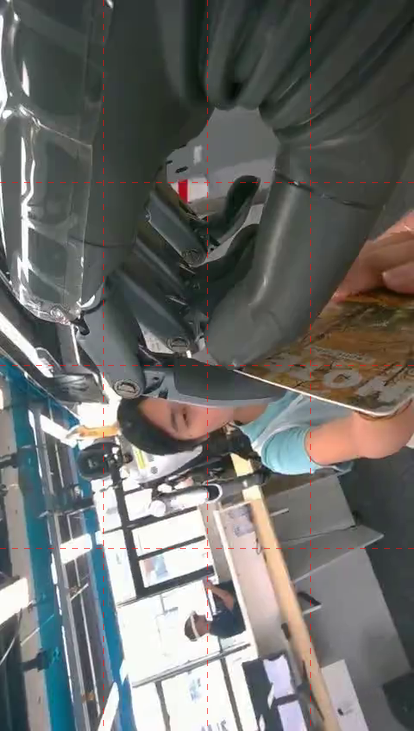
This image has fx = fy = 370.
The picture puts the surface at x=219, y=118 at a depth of 4.1 feet.
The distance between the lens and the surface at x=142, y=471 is 6.3 feet.
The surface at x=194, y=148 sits 4.4 feet from the camera.
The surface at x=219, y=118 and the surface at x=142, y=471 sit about 5.2 feet from each other.
